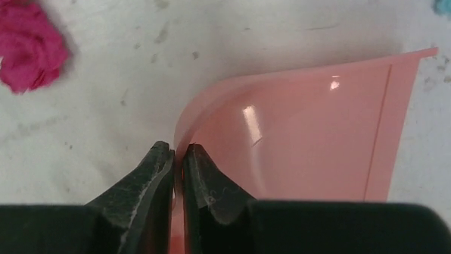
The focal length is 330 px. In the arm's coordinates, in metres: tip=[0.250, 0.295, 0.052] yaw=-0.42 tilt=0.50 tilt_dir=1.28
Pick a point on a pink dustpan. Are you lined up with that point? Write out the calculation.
Pink dustpan: pixel (296, 129)
Going straight down, the gripper lands at: (183, 111)
Offset right in the image ~ 0.064 m
Offset up in the image ~ -0.006 m
Image right, in the arm's axes = (cos(yaw), sin(yaw)) = (cos(-0.42), sin(-0.42)) = (0.913, -0.408)
Image up, in the arm's axes = (-sin(yaw), cos(yaw)) = (0.408, 0.913)
Move = offset right * image right + offset up * image up = 0.064 * (0.913, -0.408) + (-0.006) * (0.408, 0.913) = (0.056, -0.032) m
New position = tip + move = (0.250, 0.295) + (0.056, -0.032) = (0.306, 0.263) m
Length of the move = sqrt(0.056**2 + (-0.032)**2) = 0.064 m
Lined up (within 0.02 m)? 0.064 >= 0.02, so no
